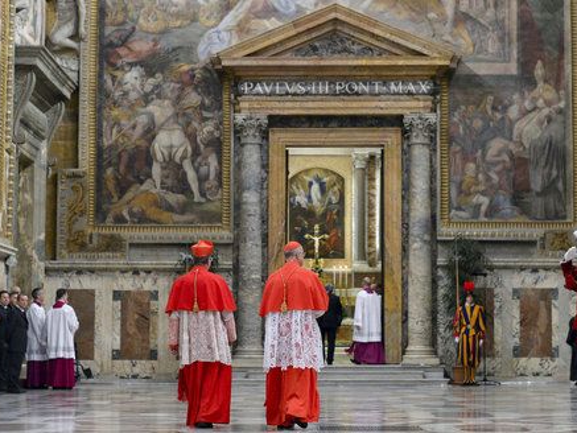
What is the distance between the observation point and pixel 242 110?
2716 centimetres

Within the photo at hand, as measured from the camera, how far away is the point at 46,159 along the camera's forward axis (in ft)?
88.1

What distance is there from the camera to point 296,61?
87.9 ft

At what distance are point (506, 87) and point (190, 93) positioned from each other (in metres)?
6.02

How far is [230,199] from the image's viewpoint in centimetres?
2734

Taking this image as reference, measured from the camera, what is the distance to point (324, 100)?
27106 millimetres

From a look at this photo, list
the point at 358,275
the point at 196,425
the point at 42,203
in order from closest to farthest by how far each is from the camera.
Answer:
the point at 196,425
the point at 42,203
the point at 358,275

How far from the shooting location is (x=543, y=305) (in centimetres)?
2681

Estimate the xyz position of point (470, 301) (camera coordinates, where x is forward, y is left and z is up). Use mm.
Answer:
(25237, -3196, -1494)

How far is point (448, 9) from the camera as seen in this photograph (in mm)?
27593

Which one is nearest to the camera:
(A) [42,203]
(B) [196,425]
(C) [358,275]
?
(B) [196,425]

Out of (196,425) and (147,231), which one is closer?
(196,425)

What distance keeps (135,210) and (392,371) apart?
5.74 metres

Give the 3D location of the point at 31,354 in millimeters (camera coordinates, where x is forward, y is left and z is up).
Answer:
(22741, 4103, -2200)

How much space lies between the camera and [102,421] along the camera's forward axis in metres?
13.7

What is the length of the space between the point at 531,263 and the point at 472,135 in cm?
269

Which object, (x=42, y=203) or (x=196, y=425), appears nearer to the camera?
(x=196, y=425)

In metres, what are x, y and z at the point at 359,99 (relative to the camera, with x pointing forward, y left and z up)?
(27.09, -1.35, 2.21)

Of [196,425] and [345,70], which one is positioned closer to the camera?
[196,425]

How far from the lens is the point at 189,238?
27162 millimetres

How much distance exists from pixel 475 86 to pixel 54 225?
27.7 ft

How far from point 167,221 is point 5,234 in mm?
5328

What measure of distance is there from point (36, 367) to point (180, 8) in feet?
27.0
